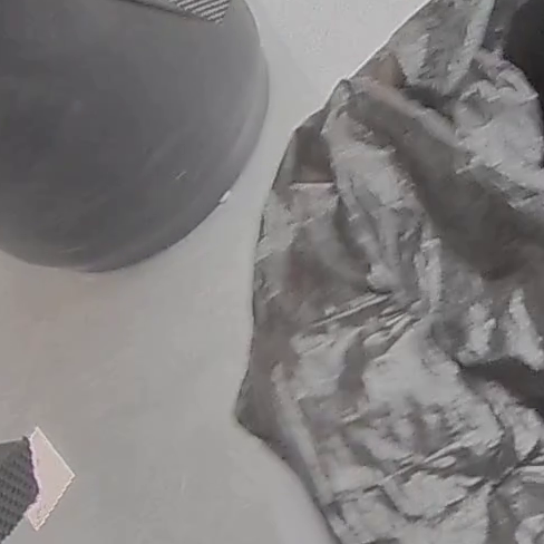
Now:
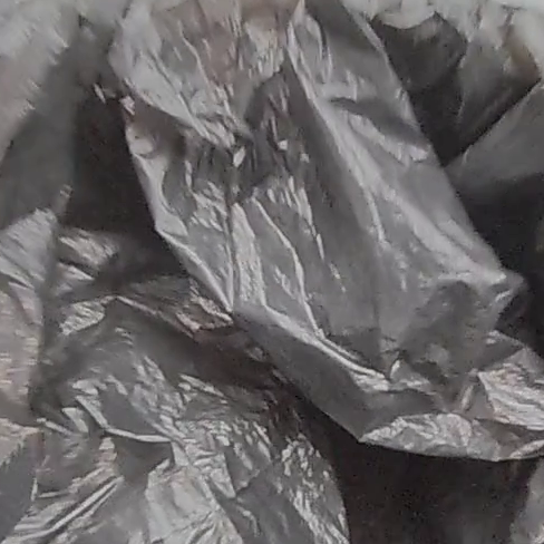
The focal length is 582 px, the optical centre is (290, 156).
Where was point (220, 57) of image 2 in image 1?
out of view
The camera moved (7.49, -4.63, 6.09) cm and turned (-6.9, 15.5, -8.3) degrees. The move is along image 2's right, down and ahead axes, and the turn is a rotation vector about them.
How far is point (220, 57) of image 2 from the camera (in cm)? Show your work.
Same point in image 1: out of view, so can't triangulate
Estimated depth ≈ 11.0 cm
